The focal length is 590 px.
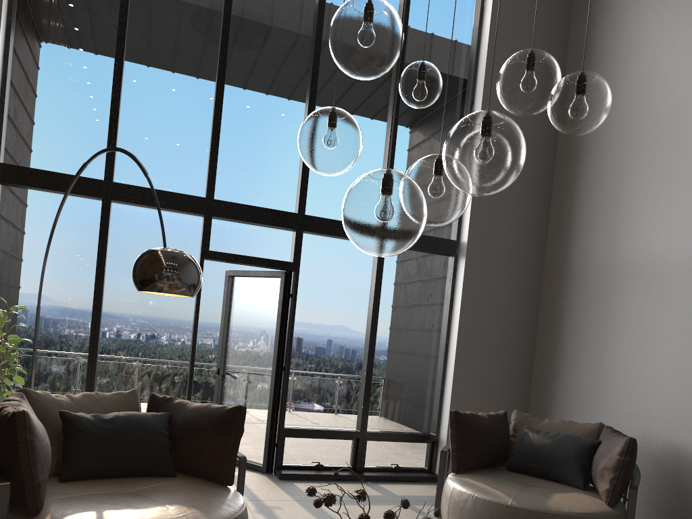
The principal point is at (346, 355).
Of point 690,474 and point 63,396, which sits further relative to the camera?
point 690,474

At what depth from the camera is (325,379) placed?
591 cm

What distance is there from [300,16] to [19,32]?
8.00 ft

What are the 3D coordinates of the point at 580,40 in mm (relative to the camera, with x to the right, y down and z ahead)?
(2423, -3256, 6102)

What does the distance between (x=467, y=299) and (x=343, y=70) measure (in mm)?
4374

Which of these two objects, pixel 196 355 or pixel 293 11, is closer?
pixel 293 11

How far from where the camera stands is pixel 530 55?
200cm

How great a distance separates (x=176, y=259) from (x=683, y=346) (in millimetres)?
3953

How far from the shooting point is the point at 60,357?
5.11m

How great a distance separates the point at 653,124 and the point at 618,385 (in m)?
2.28

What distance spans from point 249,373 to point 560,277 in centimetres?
334

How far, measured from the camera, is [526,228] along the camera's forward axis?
6.25m

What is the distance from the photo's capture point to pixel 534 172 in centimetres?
625

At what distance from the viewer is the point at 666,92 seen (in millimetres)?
5004

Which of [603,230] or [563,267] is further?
[563,267]

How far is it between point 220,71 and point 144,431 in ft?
11.4

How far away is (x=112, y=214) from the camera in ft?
17.0

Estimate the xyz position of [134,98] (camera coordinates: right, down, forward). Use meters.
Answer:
(-1.86, -2.26, 5.19)

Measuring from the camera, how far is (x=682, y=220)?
15.6 feet

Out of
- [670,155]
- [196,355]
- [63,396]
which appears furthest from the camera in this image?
[196,355]

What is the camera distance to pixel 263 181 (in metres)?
5.60

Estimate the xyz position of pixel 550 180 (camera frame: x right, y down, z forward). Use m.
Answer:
(2.18, -1.87, 6.32)

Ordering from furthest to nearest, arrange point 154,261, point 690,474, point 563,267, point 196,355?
point 196,355 > point 563,267 > point 690,474 > point 154,261
